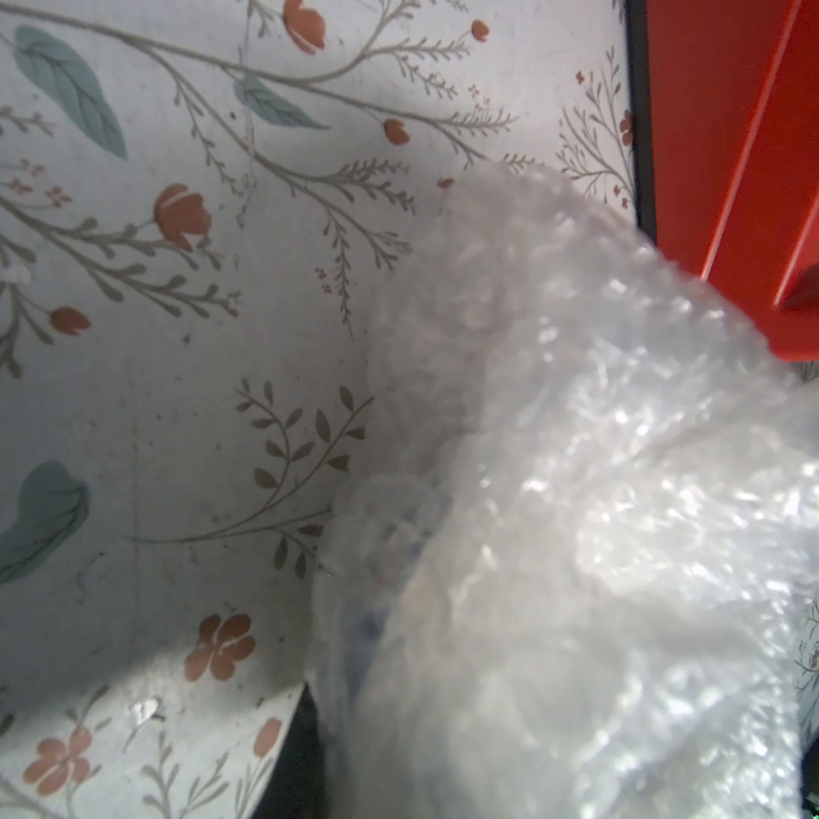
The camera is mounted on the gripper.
Q1. Where is the bubble wrap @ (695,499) left-right relative to the gripper fingers, and how far? A rough figure will do.
A1. 2 in right

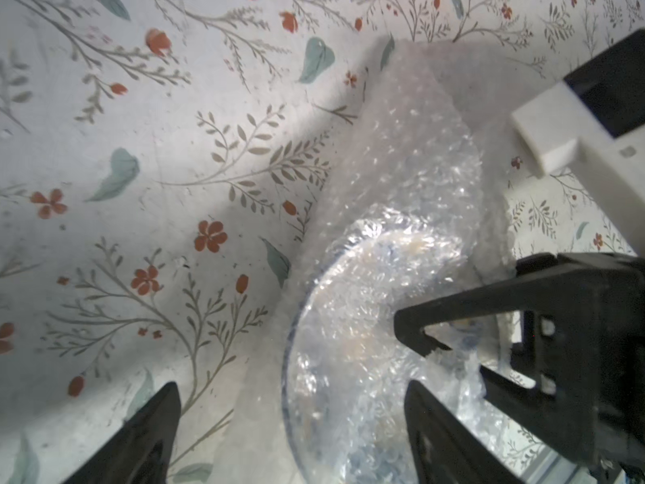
Q2. Where is the bubble wrap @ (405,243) left-right relative to the gripper fingers, and how far? A rough figure will do.
A2. 2 in right

